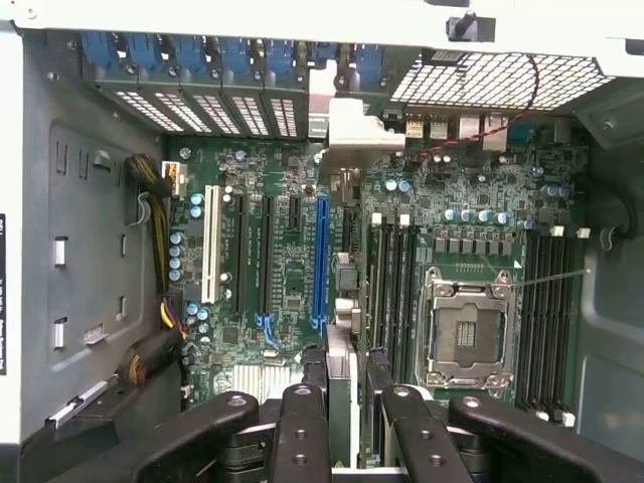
Q1. Find the distance between point (56, 86) and the camera. Answer in cm. Use a full sentence.
A1. The range from the camera to point (56, 86) is 17.3 centimetres.

Q2. Pick the nearer of the gpu at (343, 352) and the motherboard at (292, 281). Use a full sentence.
A2. Looking at the gpu at (343, 352) and the motherboard at (292, 281), what sits nearer the lens is the gpu.

Q3. How much farther from the camera is the bare processor socket at (466, 326) than point (166, 37)? Answer in cm. Use a full sentence.
A3. From the viewpoint, the bare processor socket at (466, 326) is farther than point (166, 37) by approximately 12.6 centimetres.

Q4. Of point (566, 258) and point (347, 40), which one is farther from the camera? Use a full sentence.
A4. Between point (347, 40) and point (566, 258), the one lying at greater depth is point (566, 258).

Q5. The bare processor socket at (466, 326) is how far from point (347, 40)? Answer in cm. Reply in plain English.
A5. Straight-line distance, point (347, 40) to the bare processor socket at (466, 326): 23.3 centimetres.

Q6. Tell me how far into the scene point (257, 356) sits, measured from the camera. Answer in cm. Use a full sentence.
A6. The distance from the camera to point (257, 356) is 30.2 centimetres.

Q7. point (156, 145) vs point (379, 91), which is further away
Use a full sentence.
A7. As for point (156, 145) and point (379, 91), the farther away is point (156, 145).

